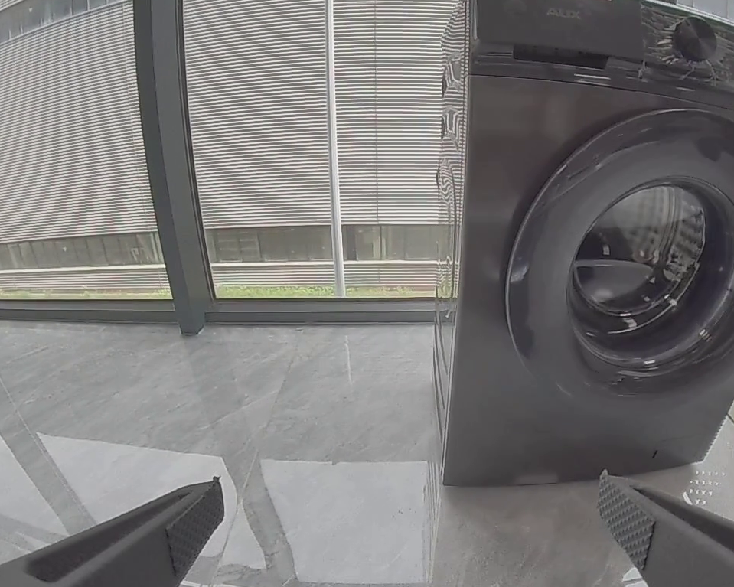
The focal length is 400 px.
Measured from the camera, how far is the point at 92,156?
123.8cm

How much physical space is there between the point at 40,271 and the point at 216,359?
1040 mm

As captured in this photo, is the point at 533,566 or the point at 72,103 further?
the point at 72,103

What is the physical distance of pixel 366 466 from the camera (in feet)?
2.609

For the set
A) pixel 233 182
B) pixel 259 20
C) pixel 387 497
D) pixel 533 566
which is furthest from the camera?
pixel 233 182

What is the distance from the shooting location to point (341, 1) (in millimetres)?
1000

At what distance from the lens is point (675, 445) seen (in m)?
0.637

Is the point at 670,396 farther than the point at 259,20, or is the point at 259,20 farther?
the point at 259,20

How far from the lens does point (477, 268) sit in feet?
1.693

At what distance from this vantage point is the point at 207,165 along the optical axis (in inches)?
48.95

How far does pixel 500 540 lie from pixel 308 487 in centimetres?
38.0

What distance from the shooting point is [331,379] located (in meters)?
1.076

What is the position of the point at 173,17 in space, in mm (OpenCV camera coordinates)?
(-600, -822, 988)

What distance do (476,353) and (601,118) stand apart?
36.8 centimetres

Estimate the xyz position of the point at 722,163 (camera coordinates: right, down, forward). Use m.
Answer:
(0.498, -0.184, 0.414)

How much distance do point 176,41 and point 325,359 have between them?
3.530 ft

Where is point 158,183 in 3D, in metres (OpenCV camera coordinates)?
(-0.635, -0.328, 1.109)

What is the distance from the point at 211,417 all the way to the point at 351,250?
697 millimetres

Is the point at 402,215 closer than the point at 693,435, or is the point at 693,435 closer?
the point at 693,435

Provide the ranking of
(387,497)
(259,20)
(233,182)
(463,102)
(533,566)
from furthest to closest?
1. (233,182)
2. (259,20)
3. (387,497)
4. (533,566)
5. (463,102)

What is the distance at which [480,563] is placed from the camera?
0.575 meters

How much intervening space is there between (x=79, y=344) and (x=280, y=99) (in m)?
1.105

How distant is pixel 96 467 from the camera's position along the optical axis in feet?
2.545
